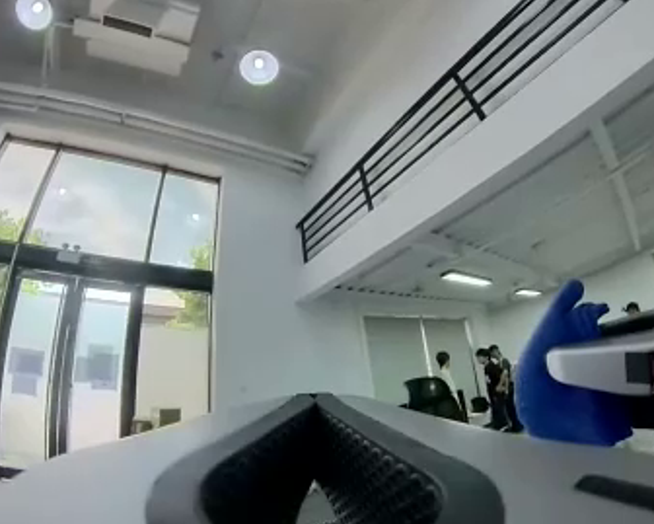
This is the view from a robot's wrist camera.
For point (72,359) versus point (289,205), the deeper object is point (289,205).
In the depth comparison of point (296,186) and point (82,277), the closer one is point (82,277).
Of point (172,396) and point (308,152), the one nearer the lens is point (172,396).
The distance from the camera to point (343,86) comes out to 3.67m.
